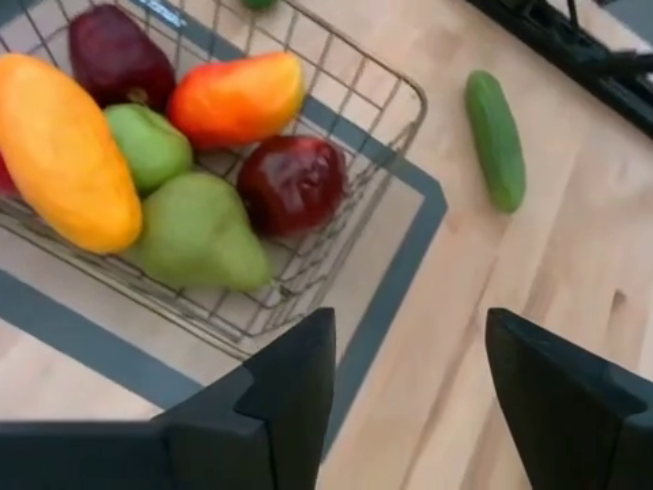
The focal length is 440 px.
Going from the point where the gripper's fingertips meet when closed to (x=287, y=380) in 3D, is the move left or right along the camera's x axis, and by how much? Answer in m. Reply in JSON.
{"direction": "left", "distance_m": 0.027}

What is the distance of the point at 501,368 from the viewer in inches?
3.61

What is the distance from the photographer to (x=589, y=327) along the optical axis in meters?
0.418

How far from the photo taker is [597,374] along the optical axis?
2.51 inches

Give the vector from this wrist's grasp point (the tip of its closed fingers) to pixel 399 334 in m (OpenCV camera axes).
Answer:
(0.041, 0.055, 0.260)

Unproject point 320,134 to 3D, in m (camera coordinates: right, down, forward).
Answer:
(-0.005, -0.104, 0.419)

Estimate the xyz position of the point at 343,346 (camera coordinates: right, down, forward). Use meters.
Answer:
(0.015, 0.081, 0.354)

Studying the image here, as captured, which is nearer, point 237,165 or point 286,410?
point 286,410

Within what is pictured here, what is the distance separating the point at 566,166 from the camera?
486mm

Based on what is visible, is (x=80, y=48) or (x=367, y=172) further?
(x=367, y=172)

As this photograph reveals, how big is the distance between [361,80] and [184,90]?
0.192 m

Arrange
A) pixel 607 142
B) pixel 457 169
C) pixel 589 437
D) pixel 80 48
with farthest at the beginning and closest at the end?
1. pixel 607 142
2. pixel 457 169
3. pixel 80 48
4. pixel 589 437

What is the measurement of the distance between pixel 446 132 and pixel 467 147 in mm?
27

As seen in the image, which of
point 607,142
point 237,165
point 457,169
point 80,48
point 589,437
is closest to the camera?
point 589,437

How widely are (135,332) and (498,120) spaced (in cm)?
38.0

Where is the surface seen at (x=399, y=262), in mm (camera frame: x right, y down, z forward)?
(66, 15, 391)

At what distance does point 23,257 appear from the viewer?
32.4cm

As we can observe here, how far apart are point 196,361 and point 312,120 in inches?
9.33

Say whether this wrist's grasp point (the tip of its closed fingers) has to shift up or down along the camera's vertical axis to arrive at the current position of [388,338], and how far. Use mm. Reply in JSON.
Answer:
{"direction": "down", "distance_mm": 58}

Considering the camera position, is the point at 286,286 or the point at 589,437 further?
the point at 286,286

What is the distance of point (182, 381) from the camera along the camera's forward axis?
0.319 meters

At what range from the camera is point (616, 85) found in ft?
1.751

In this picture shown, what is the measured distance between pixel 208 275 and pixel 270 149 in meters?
0.098

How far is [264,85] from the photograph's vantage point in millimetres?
310

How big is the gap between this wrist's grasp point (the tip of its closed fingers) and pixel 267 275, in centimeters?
21.3

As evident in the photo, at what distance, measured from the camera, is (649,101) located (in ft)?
1.780

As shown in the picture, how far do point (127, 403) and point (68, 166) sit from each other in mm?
160
